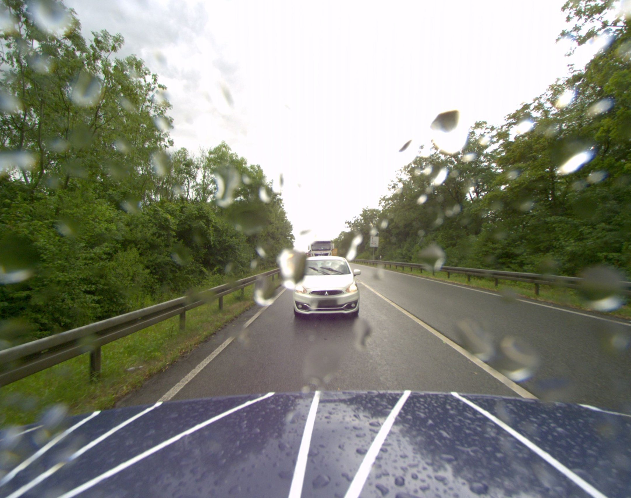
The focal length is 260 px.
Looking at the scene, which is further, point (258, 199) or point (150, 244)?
point (258, 199)

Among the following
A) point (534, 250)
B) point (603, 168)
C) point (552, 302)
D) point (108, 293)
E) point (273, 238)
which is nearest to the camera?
point (108, 293)

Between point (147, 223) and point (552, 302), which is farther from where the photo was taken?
point (147, 223)

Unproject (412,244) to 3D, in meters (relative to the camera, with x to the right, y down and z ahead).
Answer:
(10.71, -0.52, 29.13)

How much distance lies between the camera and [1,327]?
4882 millimetres

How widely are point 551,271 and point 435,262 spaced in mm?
10214

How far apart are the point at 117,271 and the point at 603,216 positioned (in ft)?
52.8

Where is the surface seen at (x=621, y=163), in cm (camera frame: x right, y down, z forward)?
(1229, -344, 1061)

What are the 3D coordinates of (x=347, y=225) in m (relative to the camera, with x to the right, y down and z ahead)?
(7.75, -5.58, 64.51)

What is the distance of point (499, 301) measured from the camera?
841 cm

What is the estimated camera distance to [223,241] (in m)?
16.6

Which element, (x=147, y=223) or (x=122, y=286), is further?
(x=147, y=223)

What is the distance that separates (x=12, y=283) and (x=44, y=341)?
1.25 m

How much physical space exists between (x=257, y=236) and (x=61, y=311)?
23.3 meters

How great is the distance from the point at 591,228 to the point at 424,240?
46.1ft

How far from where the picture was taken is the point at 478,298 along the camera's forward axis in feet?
29.9

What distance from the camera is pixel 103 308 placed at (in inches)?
286

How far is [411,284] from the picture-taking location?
13263 mm

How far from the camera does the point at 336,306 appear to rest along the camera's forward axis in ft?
20.6

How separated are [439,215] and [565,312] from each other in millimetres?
19696

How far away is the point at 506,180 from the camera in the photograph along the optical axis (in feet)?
45.7

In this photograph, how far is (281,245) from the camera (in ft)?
148

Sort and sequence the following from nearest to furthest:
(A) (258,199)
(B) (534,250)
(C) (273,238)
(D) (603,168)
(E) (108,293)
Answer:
(E) (108,293), (D) (603,168), (B) (534,250), (A) (258,199), (C) (273,238)
